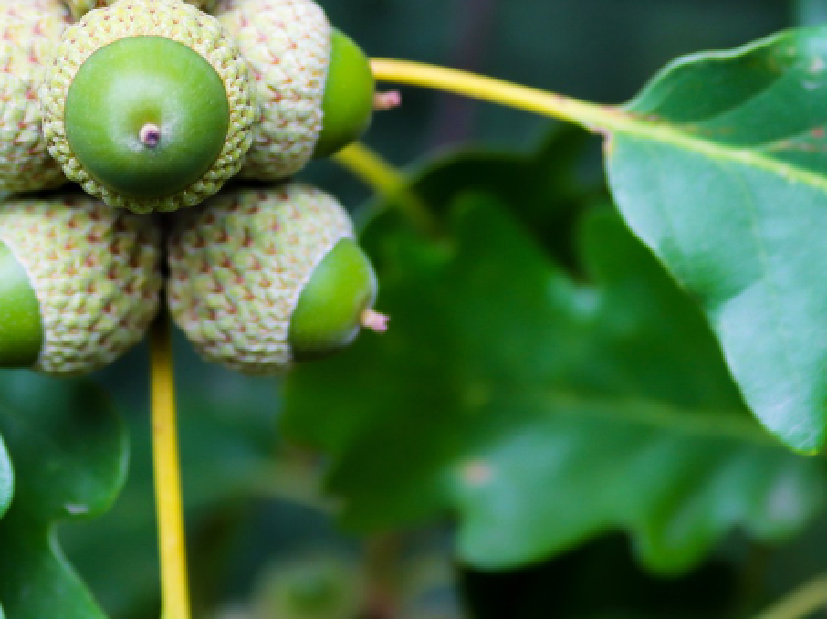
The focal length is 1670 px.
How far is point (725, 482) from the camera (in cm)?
20.1
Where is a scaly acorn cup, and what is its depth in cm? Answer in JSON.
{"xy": [53, 283], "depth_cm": 14.4}
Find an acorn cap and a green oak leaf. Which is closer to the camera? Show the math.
Acorn cap: pixel (150, 104), depth ~ 13.2 cm
Green oak leaf: pixel (543, 404), depth ~ 20.1 cm
Comparison: 13.2 < 20.1
Answer: acorn cap
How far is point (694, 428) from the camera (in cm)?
20.1
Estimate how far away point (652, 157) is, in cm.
15.8
